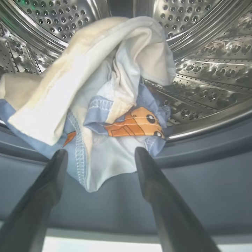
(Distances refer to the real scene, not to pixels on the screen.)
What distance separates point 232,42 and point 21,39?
365mm

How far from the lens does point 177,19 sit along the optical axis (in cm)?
31.1

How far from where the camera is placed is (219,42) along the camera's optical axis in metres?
0.300

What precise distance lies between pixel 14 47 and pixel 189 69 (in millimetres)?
325

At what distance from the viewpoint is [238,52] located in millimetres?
278

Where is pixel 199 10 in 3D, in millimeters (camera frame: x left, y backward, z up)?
(-125, -299, 198)

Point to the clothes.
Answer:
(99, 98)

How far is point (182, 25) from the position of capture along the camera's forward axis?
315 mm

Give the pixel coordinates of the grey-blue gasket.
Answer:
(231, 181)

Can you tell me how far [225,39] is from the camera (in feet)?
0.959

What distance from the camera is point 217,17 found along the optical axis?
0.960ft

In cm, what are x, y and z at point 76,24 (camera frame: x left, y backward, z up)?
(9.4, -31.4, 19.5)

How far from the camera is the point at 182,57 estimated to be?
34.0cm

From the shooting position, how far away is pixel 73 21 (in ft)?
1.019
